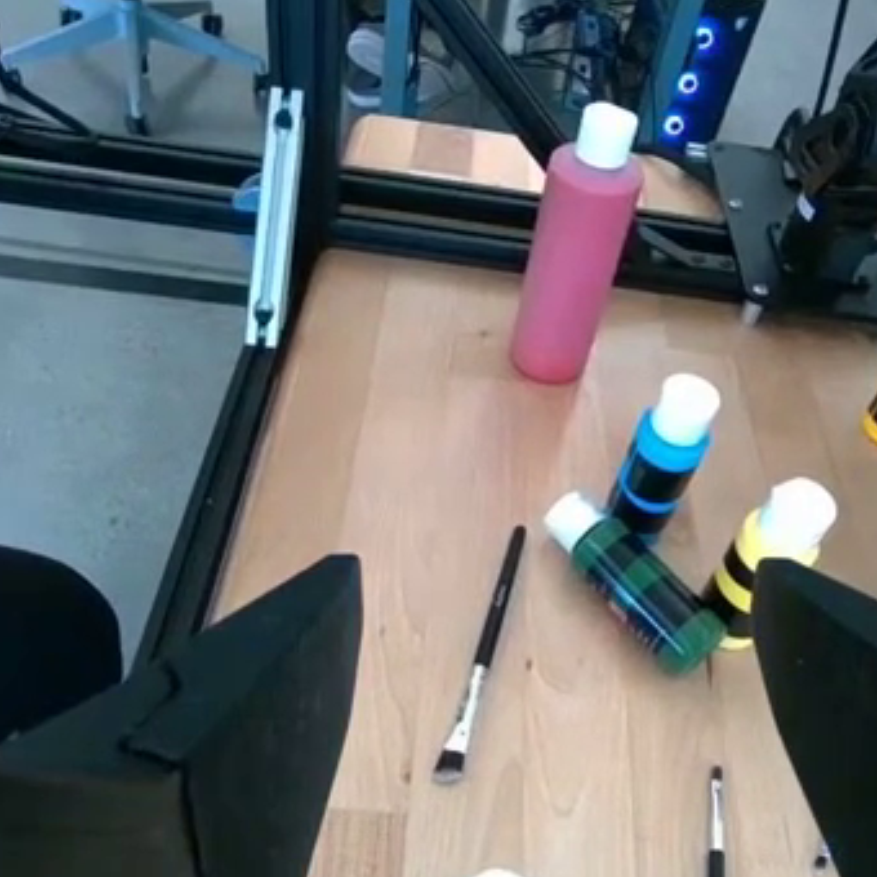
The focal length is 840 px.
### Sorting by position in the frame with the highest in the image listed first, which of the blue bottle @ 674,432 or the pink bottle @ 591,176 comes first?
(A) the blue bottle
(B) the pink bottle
(B)

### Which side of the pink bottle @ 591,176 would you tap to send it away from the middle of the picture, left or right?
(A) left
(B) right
(A)

